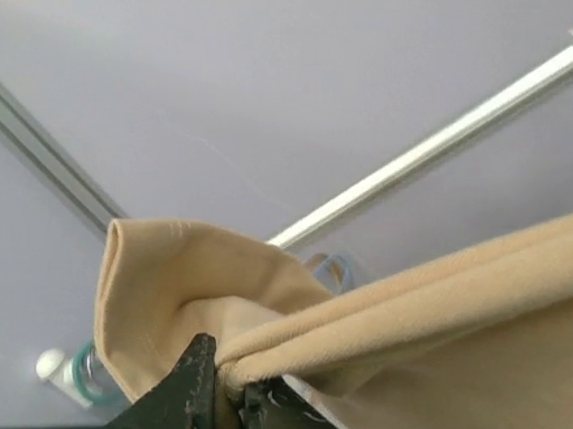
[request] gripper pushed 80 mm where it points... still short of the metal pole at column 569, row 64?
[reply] yep
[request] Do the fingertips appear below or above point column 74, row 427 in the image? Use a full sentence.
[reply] In the image, the fingertips are above point column 74, row 427.
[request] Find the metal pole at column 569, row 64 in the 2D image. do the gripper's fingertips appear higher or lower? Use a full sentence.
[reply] In the 2D image, the gripper's fingertips appear lower than the metal pole at column 569, row 64.
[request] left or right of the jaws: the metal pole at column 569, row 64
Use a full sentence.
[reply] The side of the gripper that the metal pole at column 569, row 64 is on is the right.
